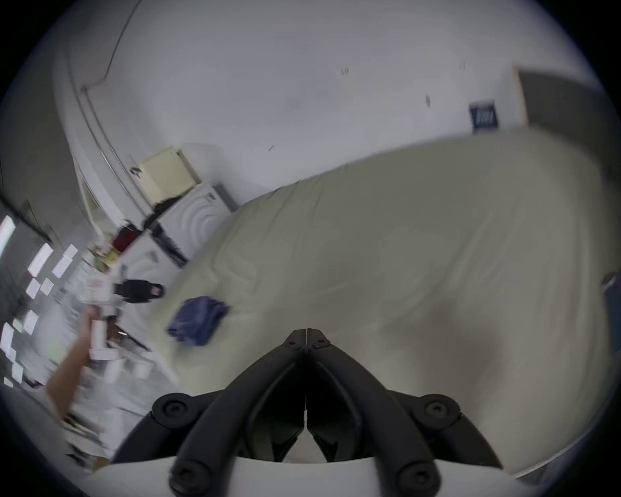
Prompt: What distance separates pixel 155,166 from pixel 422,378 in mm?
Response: About 1881 millimetres

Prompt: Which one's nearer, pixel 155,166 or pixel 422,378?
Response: Pixel 422,378

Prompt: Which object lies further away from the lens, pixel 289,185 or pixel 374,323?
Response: Pixel 289,185

